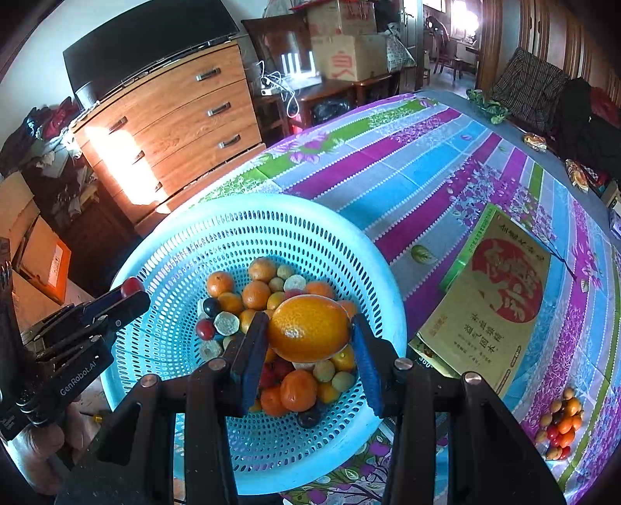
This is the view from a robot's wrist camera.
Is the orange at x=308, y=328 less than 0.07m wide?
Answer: Yes.
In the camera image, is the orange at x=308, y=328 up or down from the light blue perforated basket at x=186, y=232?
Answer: Down.
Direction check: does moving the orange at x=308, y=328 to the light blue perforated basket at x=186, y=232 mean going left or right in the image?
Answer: Left.
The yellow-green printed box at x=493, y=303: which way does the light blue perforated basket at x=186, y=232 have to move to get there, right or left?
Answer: Right.
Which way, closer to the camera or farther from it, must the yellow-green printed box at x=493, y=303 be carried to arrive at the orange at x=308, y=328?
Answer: Closer.
